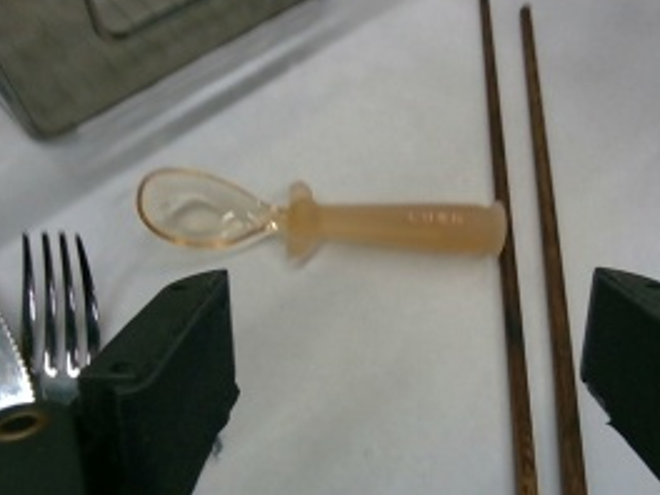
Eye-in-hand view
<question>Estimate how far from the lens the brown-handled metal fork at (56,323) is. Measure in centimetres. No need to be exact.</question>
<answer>Maybe 18 centimetres.</answer>
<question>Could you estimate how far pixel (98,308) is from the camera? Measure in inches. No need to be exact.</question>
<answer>Pixel (98,308) sits about 7 inches away.</answer>
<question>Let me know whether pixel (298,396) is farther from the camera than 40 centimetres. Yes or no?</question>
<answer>No</answer>
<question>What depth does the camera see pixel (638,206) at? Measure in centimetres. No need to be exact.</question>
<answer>Estimated at 23 centimetres.</answer>
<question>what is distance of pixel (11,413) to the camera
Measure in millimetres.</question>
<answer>I'd estimate 68 millimetres.</answer>
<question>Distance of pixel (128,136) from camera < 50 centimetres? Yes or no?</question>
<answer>Yes</answer>
